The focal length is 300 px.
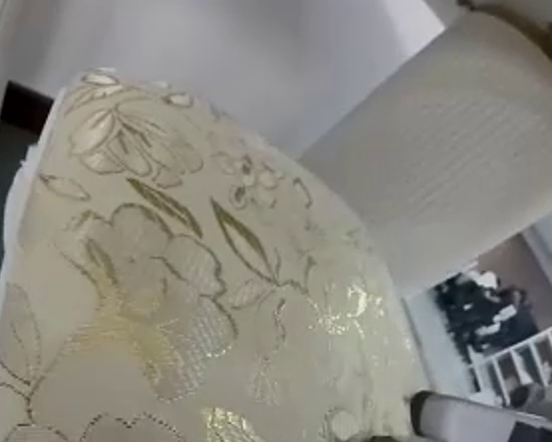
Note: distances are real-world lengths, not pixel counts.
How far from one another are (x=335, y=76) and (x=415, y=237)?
0.451 meters

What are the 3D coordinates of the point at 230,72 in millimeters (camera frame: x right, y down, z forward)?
(-86, -332, 668)

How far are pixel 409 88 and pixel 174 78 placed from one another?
47.1 centimetres

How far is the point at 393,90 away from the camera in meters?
0.413

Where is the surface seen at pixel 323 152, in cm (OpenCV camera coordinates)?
(7.1, -10.0, 46.7)

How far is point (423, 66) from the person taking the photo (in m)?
0.393

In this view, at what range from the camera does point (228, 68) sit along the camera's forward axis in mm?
660

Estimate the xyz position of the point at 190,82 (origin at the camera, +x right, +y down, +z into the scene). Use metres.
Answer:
(-0.174, -0.316, 0.657)

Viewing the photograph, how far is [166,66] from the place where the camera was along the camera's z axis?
61.7 cm

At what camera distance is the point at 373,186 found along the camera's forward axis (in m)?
0.447

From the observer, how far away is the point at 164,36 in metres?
0.575

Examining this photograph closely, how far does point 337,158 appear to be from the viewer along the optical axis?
0.454 meters

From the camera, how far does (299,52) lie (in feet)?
2.201

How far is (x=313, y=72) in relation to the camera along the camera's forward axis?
2.318 ft
